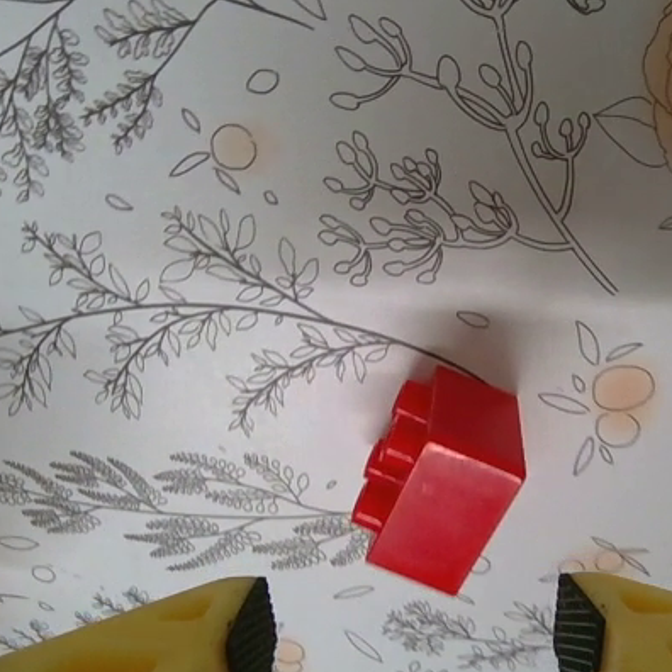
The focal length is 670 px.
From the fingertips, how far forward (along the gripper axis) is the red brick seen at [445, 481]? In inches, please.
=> 1.1
